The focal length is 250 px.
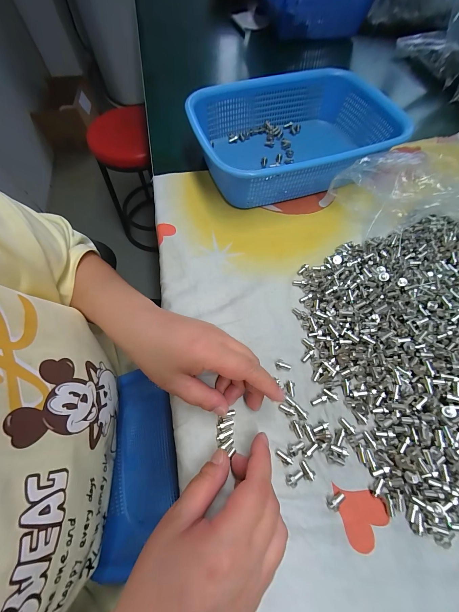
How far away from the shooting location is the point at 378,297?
10.84 inches

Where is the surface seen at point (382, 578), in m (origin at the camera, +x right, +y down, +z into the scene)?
(0.116, 0.207, 0.191)

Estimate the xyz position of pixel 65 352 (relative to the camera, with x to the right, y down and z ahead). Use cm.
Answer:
(-14.1, 4.0, 21.7)

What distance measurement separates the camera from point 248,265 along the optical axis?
0.32 meters

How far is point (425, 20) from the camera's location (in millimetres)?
553

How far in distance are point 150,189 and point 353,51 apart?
108.2 centimetres

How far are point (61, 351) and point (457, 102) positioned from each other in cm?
76.2

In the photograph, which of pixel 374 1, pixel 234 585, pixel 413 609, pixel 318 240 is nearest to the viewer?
pixel 234 585

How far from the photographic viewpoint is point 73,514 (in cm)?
19.5

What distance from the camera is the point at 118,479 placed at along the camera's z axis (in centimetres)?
36.3

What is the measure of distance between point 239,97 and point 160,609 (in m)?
0.56

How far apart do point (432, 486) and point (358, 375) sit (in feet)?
0.33

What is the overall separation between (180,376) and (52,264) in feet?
0.56

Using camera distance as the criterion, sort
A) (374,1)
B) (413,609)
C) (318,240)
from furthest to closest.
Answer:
(374,1)
(318,240)
(413,609)

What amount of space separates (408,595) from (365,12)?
0.96 meters

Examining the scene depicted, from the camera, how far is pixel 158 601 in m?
0.14

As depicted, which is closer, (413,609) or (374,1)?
(413,609)

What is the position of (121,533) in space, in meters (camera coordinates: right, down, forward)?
(-0.142, 0.298, 0.332)

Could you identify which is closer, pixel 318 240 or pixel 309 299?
pixel 309 299

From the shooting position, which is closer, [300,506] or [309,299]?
[300,506]

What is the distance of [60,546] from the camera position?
0.18 meters

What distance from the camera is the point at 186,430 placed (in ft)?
0.77

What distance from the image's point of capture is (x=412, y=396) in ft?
0.78
